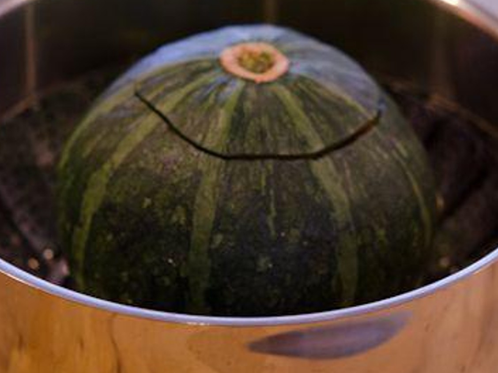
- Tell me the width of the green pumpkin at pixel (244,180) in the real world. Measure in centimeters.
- Around 16.4 centimeters.
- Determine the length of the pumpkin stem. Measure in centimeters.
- Around 3.1 centimeters.
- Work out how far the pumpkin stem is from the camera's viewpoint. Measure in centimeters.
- Around 88.3 centimeters.
